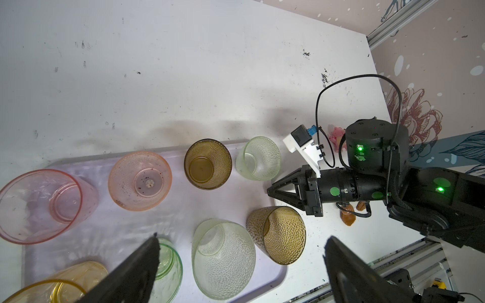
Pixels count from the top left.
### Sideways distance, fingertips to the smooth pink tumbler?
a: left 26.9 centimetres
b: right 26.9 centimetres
a

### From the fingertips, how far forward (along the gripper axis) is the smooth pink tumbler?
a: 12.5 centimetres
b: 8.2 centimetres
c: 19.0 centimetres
a

